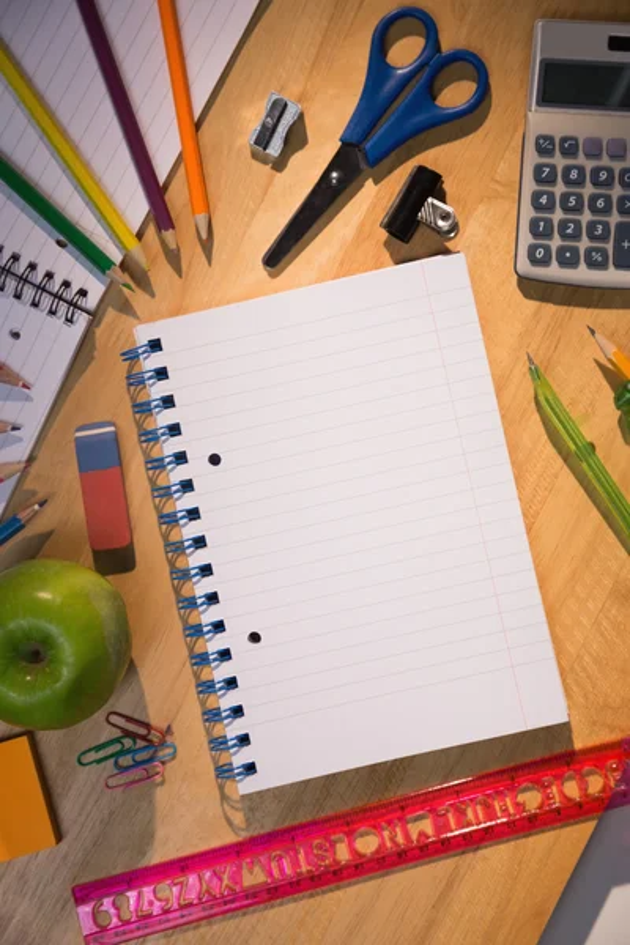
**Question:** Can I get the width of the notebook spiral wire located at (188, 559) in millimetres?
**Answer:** 17

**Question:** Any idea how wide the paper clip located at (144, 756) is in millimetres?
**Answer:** 8

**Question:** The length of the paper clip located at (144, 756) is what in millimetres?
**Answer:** 28

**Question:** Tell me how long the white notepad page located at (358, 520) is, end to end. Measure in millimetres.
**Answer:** 210

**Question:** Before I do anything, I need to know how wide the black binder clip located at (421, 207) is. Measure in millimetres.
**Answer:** 31

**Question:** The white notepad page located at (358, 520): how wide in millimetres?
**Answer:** 145

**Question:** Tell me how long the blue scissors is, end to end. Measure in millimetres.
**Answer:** 127

